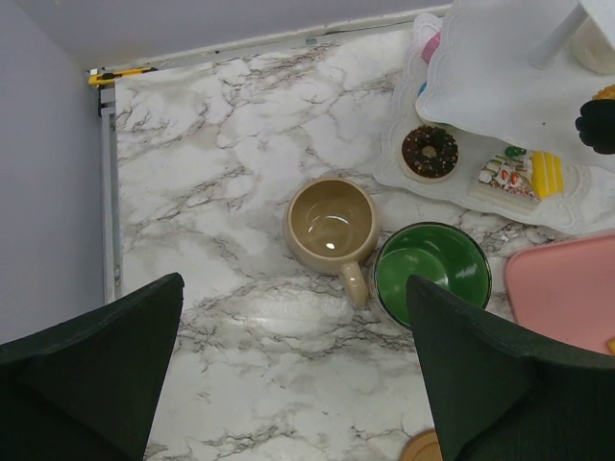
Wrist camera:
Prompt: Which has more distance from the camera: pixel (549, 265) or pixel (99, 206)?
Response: pixel (99, 206)

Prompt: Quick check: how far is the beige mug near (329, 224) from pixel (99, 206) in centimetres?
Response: 31.7

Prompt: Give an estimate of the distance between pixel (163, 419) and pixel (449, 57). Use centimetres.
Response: 47.7

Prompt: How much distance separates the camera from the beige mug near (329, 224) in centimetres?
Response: 44.2

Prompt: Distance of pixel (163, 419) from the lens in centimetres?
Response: 41.8

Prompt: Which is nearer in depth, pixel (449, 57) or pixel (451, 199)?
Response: pixel (449, 57)

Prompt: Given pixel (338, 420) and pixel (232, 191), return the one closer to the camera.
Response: pixel (338, 420)

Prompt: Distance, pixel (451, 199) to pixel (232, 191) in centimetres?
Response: 26.5

